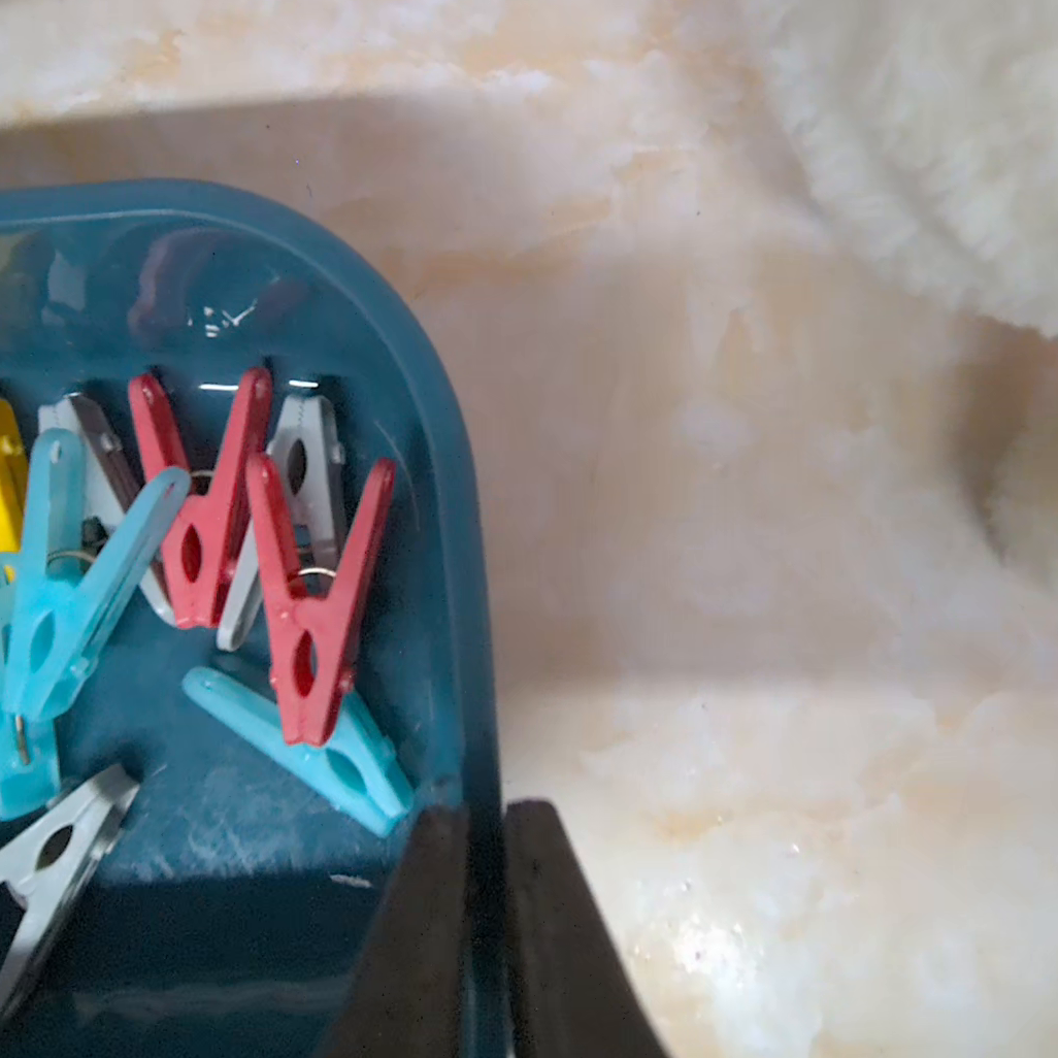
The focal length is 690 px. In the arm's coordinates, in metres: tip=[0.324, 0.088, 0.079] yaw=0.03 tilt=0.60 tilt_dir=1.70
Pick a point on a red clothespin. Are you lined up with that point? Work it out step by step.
Red clothespin: pixel (207, 533)
Going straight down, the gripper lands at: (501, 737)
Error right in the picture ≈ -0.060 m
Error up in the picture ≈ 0.044 m
Picture right, in the arm's axes = (cos(yaw), sin(yaw)) = (cos(0.03), sin(0.03)) = (1.000, 0.030)
Picture up, in the arm's axes = (-sin(yaw), cos(yaw)) = (-0.030, 1.000)
Move = error right × picture right + error up × picture up = -0.060 × (1.000, 0.030) + 0.044 × (-0.030, 1.000) = (-0.061, 0.042) m
Target = tip + move = (0.324, 0.088) + (-0.061, 0.042) = (0.263, 0.130) m
Length of the move = √((-0.061)² + 0.042²) = 0.074 m
Lined up (within 0.02 m)? 0.074 ≥ 0.02, so no
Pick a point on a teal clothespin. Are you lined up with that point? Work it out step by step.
Teal clothespin: pixel (352, 769)
Going straight down, the gripper lands at: (501, 737)
Error right in the picture ≈ -0.031 m
Error up in the picture ≈ -0.002 m
Picture right, in the arm's axes = (cos(yaw), sin(yaw)) = (cos(0.03), sin(0.03)) = (1.000, 0.030)
Picture up, in the arm's axes = (-sin(yaw), cos(yaw)) = (-0.030, 1.000)
Move = error right × picture right + error up × picture up = -0.031 × (1.000, 0.030) + (-0.002) × (-0.030, 1.000) = (-0.031, -0.003) m
Target = tip + move = (0.324, 0.088) + (-0.031, -0.003) = (0.293, 0.085) m
Length of the move = √((-0.031)² + (-0.003)²) = 0.031 m
Lined up (within 0.02 m)? 0.031 ≥ 0.02, so no
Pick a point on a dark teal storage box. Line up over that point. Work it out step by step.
Dark teal storage box: pixel (29, 297)
Going straight down, the gripper lands at: (501, 737)
Error right in the picture ≈ -0.082 m
Error up in the picture ≈ 0.080 m
Picture right, in the arm's axes = (cos(yaw), sin(yaw)) = (cos(0.03), sin(0.03)) = (1.000, 0.030)
Picture up, in the arm's axes = (-sin(yaw), cos(yaw)) = (-0.030, 1.000)
Move = error right × picture right + error up × picture up = -0.082 × (1.000, 0.030) + 0.080 × (-0.030, 1.000) = (-0.084, 0.078) m
Target = tip + move = (0.324, 0.088) + (-0.084, 0.078) = (0.240, 0.166) m
Length of the move = √((-0.084)² + 0.078²) = 0.115 m
Already lined up (within 0.02 m)? 0.115 ≥ 0.02, so no
